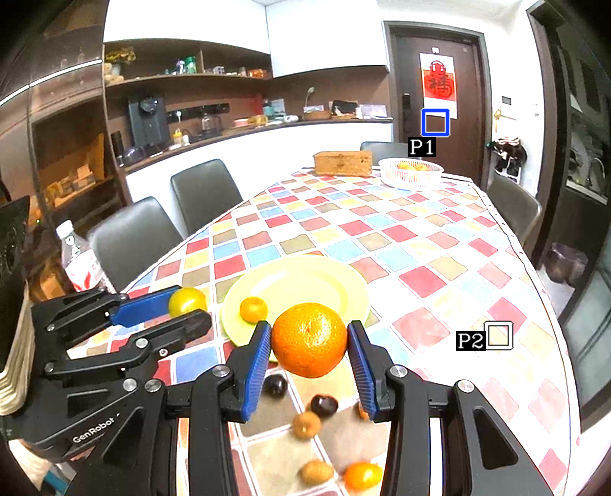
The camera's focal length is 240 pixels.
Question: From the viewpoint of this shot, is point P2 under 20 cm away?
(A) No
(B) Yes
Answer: A

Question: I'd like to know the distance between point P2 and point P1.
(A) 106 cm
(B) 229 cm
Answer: B

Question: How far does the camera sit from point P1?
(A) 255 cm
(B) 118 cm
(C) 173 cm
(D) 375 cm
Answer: C

